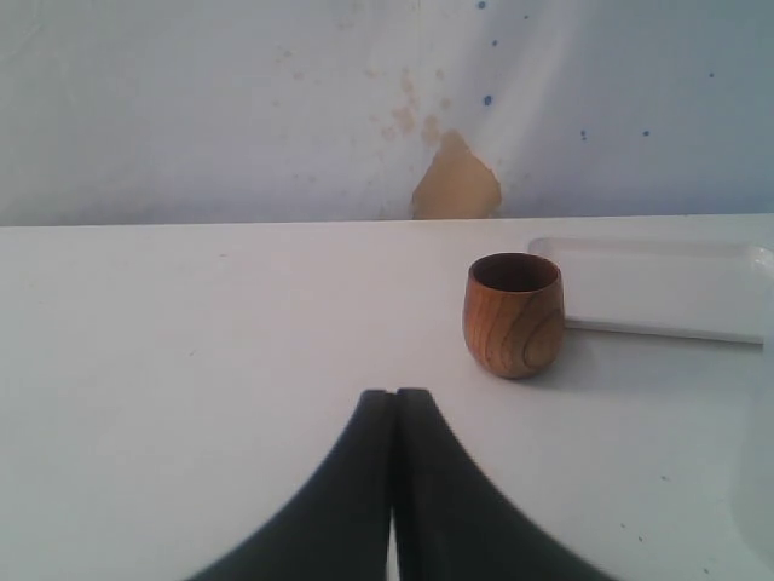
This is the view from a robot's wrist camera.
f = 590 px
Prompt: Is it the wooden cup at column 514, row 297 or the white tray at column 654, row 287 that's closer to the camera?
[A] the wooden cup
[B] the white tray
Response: A

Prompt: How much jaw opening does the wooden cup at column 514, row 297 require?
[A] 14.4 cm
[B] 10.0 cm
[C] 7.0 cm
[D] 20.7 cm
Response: C

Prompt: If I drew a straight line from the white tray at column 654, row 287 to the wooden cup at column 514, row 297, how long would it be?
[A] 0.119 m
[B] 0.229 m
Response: B

